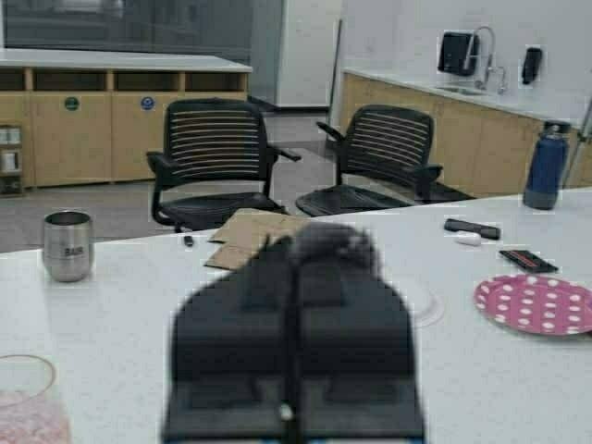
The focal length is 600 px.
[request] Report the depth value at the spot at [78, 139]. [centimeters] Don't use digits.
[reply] Three hundred fifty-two centimetres.
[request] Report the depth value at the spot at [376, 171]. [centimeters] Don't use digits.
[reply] Two hundred thirty-three centimetres.
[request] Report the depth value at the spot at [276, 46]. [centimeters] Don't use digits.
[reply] Five hundred fifty-one centimetres.
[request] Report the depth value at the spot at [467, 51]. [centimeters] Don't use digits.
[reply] Four hundred twenty-three centimetres.
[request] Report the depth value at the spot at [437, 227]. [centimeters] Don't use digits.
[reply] One hundred thirty-four centimetres.
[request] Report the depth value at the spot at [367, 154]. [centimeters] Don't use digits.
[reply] Two hundred thirty-six centimetres.
